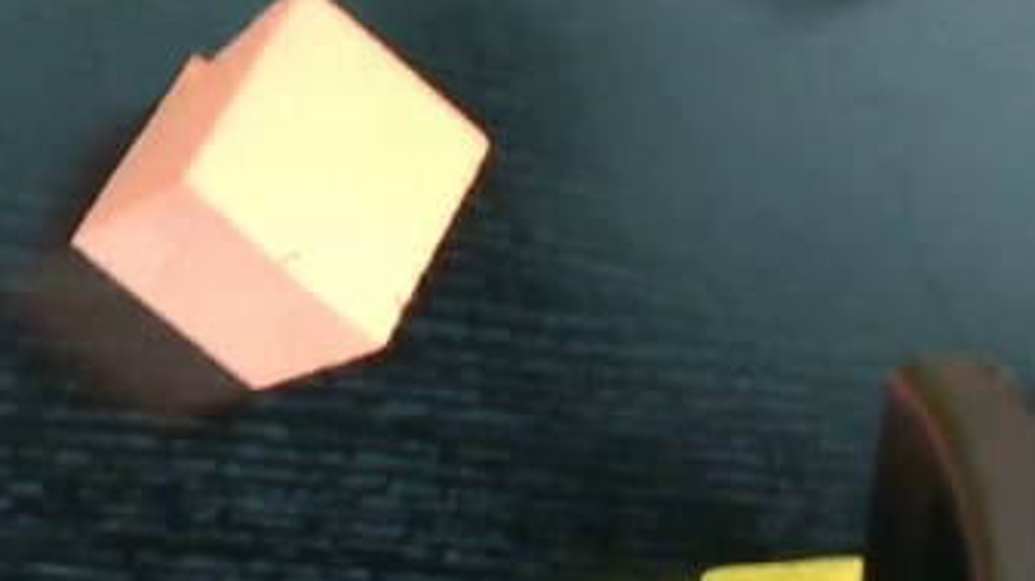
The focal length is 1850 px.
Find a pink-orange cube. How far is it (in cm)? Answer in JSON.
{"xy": [274, 213], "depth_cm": 25.1}
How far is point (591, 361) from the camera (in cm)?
31.6
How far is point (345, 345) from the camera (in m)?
0.257
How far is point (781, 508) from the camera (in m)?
0.326
